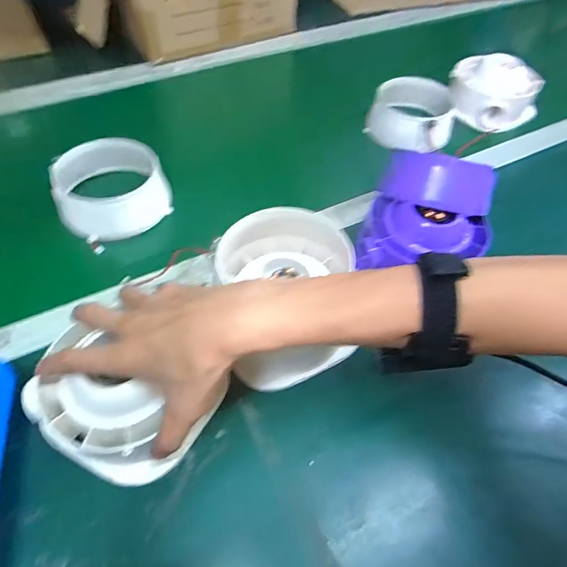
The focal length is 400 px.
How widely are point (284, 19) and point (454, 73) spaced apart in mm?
325

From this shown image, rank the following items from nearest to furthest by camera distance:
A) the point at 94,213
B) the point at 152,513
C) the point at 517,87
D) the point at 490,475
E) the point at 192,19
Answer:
the point at 152,513 → the point at 490,475 → the point at 94,213 → the point at 517,87 → the point at 192,19

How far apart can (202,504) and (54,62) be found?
0.74 meters

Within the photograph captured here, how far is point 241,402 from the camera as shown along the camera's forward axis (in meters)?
0.35

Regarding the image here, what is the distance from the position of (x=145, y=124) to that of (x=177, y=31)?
159mm

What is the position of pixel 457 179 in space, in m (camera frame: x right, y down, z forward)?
(0.184, -0.108, 0.428)

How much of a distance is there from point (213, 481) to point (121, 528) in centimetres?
7.3

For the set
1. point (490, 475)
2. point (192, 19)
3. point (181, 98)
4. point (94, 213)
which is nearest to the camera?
point (490, 475)

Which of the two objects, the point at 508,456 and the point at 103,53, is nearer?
the point at 508,456

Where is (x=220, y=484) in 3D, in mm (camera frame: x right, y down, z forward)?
(-52, 167, 322)

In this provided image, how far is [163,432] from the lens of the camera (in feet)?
0.93

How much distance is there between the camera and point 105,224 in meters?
0.48

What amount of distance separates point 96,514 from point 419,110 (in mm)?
608

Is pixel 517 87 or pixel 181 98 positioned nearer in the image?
pixel 517 87

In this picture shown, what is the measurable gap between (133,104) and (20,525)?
0.66 metres

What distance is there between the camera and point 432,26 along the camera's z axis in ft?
2.68

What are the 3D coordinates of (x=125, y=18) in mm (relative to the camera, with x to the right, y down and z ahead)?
(-245, -409, 666)

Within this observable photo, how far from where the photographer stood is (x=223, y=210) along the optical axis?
2.928ft

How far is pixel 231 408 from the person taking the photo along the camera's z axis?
351 millimetres

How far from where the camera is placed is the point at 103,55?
2.355 feet

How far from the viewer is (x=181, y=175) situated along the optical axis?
2.728ft

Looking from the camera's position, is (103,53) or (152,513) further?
(103,53)

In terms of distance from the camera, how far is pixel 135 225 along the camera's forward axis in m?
0.49
